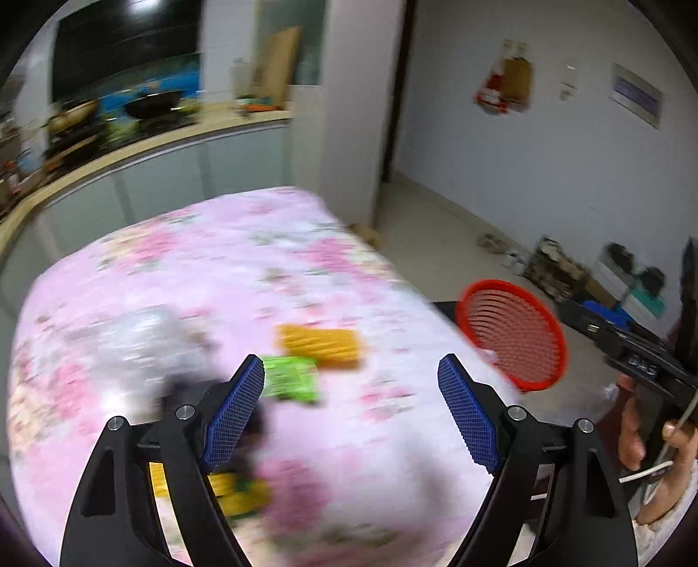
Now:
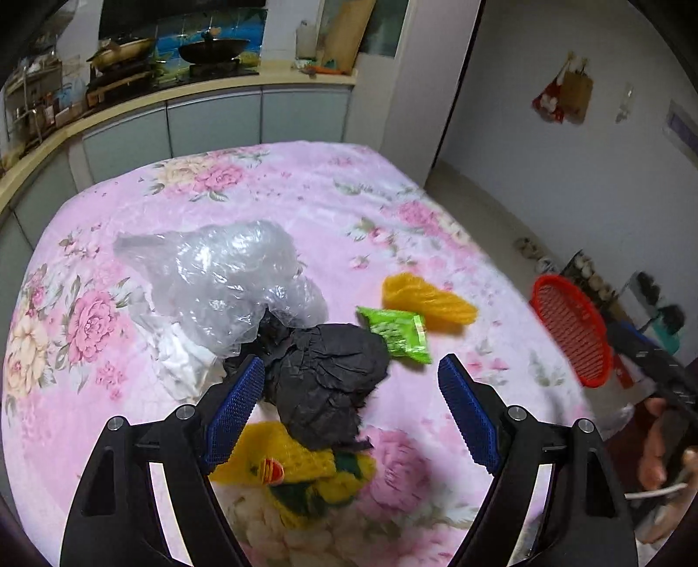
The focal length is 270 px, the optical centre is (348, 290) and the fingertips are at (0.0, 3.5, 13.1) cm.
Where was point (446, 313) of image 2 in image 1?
[329, 354]
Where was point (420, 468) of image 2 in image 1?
[318, 492]
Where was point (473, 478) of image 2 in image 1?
[370, 500]
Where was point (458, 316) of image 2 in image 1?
[341, 355]
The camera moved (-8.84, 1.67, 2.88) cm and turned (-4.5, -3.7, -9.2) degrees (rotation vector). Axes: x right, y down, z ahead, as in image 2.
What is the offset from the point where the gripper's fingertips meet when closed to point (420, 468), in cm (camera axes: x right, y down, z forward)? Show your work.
In image 1: (318, 492)
Lens distortion: too large to triangulate
Depth: about 15.4 cm
Right of the camera: about 5.0 cm
Down from the camera: about 12.5 cm
From the fingertips = (right, down, depth) - fingertips = (5.0, 12.5, 15.4) - (0.0, 3.5, 13.1) = (5.0, 9.0, 2.3) cm
If I closed now, would that point be between the fingertips? no
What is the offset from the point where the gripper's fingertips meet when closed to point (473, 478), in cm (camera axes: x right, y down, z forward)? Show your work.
In image 1: (370, 500)
Lens distortion: too large to triangulate
Depth: about 14.8 cm
Right of the camera: about 9.3 cm
Down from the camera: about 14.0 cm
From the fingertips = (right, down, depth) - fingertips = (9.3, 14.0, 14.8) - (0.0, 3.5, 13.1) = (9.3, 10.5, 1.7) cm
If I closed now, would that point be between the fingertips? no
